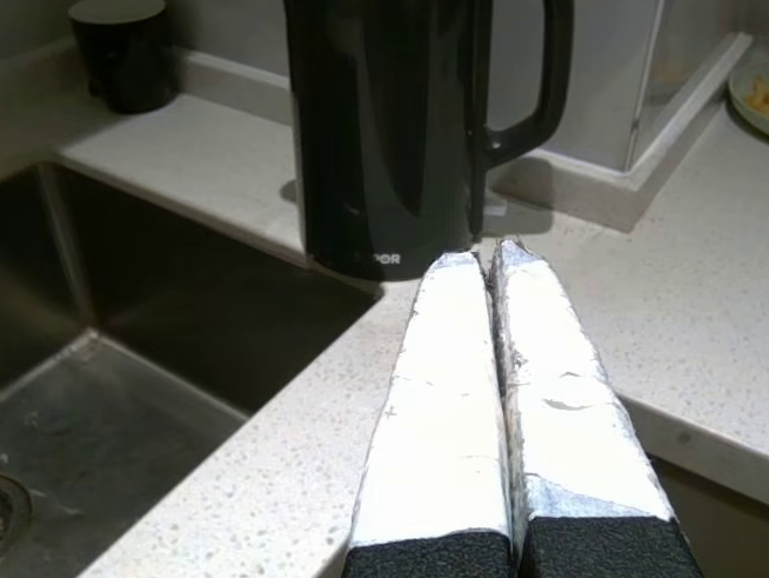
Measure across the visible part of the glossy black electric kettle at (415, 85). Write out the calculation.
Physical size ≈ 18.4 cm
Endpoints: (292, 105), (570, 62)
Size in the image = √((570 − 292)² + (105 − 62)²) = 281 px
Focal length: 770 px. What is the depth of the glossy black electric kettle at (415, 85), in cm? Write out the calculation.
Depth = focal length × physical size ÷ size in the image = 770 × 18.4 ÷ 281 = 50.4 cm
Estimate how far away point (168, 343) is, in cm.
76.0
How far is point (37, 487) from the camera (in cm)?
67.3
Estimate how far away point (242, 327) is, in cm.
67.2
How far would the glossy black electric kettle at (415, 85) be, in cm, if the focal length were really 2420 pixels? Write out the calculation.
Depth = focal length × physical size ÷ size in the image = 2420 × 18.4 ÷ 281 = 158.5 cm
